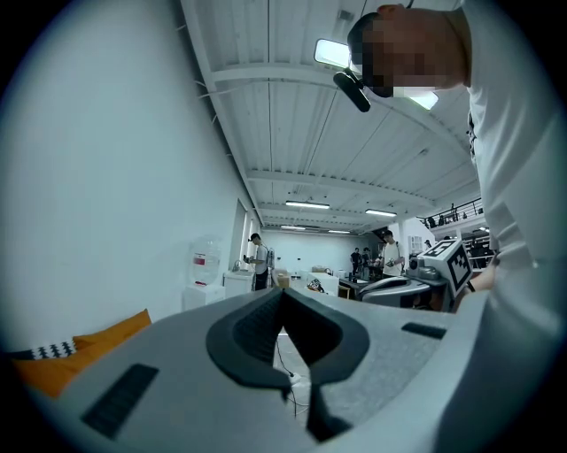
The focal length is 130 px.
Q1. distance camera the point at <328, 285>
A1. The distance between the lens and the point at <328, 285> is 364 centimeters.

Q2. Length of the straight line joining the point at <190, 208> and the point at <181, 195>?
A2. The Euclidean distance from the point at <190, 208> to the point at <181, 195> measures 19 centimeters.

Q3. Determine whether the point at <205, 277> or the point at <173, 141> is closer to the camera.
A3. Between the point at <173, 141> and the point at <205, 277>, the nearer to the camera turns out to be the point at <173, 141>.

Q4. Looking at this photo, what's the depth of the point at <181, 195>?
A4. In this image, the depth of the point at <181, 195> is roughly 110 centimeters.

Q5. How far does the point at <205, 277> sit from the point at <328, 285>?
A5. Between the point at <328, 285> and the point at <205, 277>, the distance is 341 centimeters.

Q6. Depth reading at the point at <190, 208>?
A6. The estimated depth of the point at <190, 208> from the camera is 126 centimeters.

